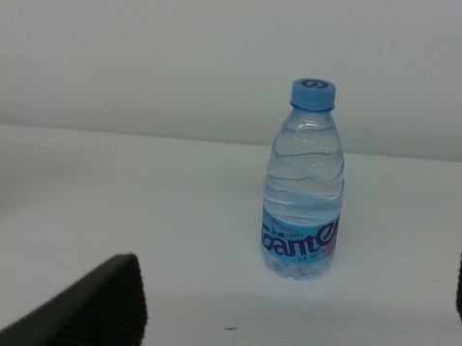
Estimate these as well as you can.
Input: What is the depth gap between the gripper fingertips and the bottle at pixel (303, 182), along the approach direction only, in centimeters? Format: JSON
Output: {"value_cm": 20.6}
